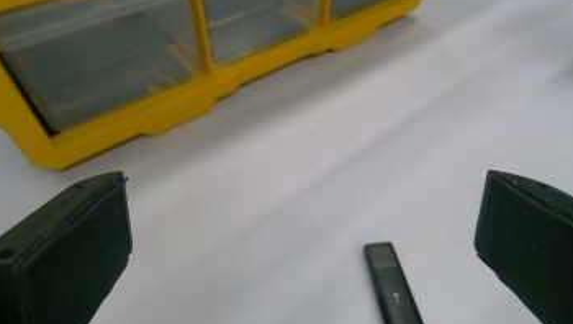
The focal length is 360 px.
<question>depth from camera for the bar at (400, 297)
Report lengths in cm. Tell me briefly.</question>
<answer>Roughly 18.1 centimetres.</answer>
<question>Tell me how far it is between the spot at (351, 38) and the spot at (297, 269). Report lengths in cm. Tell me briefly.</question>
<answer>~23.8 centimetres</answer>
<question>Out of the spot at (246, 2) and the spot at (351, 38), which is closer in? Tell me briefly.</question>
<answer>The spot at (246, 2) is the nearer one.</answer>
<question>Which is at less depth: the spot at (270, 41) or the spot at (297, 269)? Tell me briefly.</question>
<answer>The spot at (297, 269), by the look of it.</answer>
